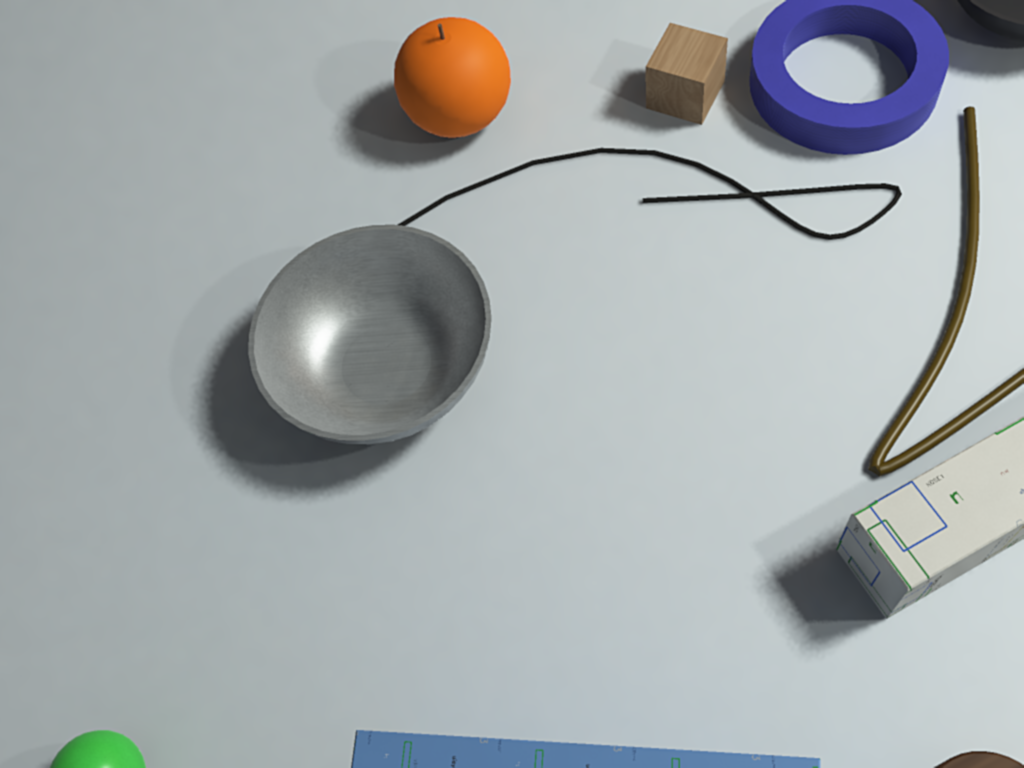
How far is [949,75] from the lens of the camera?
64.1 cm

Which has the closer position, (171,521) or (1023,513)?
(1023,513)

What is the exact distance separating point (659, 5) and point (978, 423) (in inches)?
13.24

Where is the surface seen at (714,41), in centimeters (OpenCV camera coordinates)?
(11.8, -20.0, 62.7)

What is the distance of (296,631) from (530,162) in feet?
0.996

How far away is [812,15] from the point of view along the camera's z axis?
0.647 metres

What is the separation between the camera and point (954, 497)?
47.5cm

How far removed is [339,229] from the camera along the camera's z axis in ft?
2.113

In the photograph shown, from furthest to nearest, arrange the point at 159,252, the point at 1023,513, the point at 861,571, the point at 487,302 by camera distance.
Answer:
the point at 159,252 → the point at 487,302 → the point at 861,571 → the point at 1023,513

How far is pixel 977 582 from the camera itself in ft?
1.662

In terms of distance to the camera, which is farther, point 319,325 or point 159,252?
point 159,252

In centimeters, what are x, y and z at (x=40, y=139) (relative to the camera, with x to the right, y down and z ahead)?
(-31.1, -16.1, 70.6)

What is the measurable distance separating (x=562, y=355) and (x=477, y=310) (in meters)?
0.054

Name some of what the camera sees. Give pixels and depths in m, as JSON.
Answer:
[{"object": "cube", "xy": [686, 73], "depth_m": 0.619}]

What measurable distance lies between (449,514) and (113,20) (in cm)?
44.9

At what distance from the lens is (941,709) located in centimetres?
48.3

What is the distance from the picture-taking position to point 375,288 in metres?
0.607

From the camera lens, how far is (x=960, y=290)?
570mm
